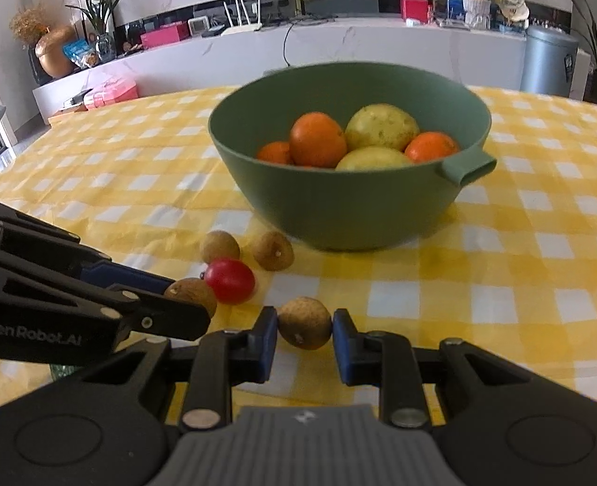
<question>Need to know if the grey bin located at <547, 57> is further from the camera than the white counter located at <312, 47>. (Y/N)</question>
<answer>N</answer>
<question>Need to know if the surface at <481, 142> is further from the camera than the surface at <34, 319>. (Y/N)</question>
<answer>Y</answer>
<question>Need to know if the surface at <454, 96> is further from the camera than the surface at <9, 213>. (Y/N)</question>
<answer>Y</answer>
